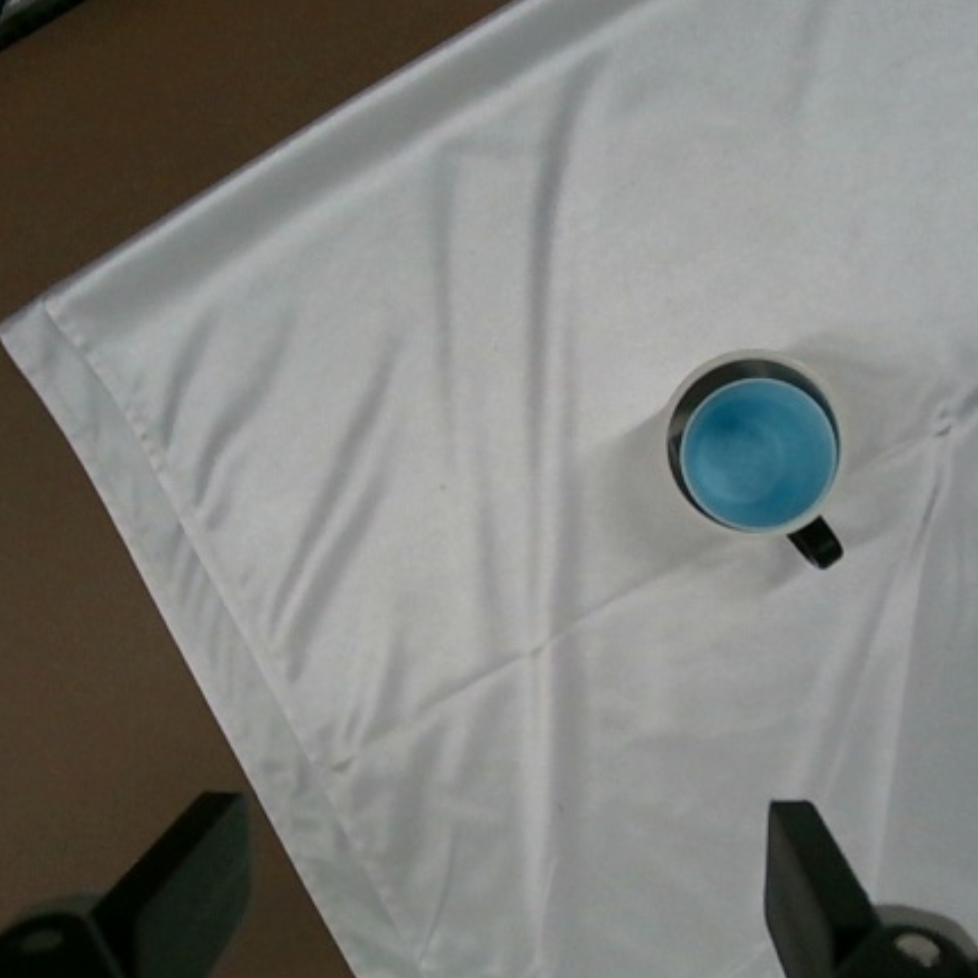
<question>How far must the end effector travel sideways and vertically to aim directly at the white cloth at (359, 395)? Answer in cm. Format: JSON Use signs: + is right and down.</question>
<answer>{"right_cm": -11.8, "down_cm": -9.7}</answer>
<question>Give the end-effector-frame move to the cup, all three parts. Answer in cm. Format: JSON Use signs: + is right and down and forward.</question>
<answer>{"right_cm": 10.3, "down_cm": -6.8, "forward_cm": 28.4}</answer>
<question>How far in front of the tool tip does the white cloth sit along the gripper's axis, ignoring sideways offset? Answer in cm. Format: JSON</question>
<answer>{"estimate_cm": 38.9}</answer>
